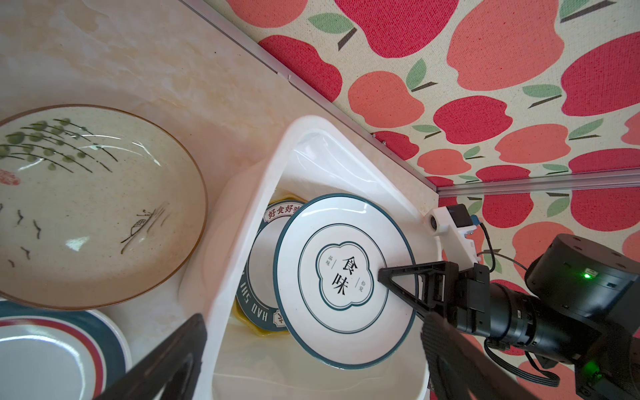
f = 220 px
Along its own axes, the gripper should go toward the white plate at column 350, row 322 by thirty-seven millimetres right and one hundred thirty-three millimetres down.
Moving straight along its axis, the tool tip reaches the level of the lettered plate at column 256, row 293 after one hundred fifty-six millimetres.
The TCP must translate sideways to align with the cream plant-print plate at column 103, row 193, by two hundred eighteen millimetres left.
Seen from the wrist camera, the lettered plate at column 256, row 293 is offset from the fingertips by eighty-one millimetres left.
